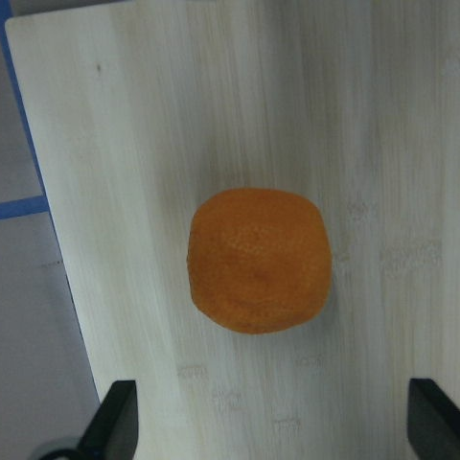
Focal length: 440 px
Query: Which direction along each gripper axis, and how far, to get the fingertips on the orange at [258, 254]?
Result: left by 2 millimetres, up by 44 millimetres, forward by 36 millimetres
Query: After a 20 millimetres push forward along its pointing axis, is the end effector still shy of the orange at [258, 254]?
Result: yes
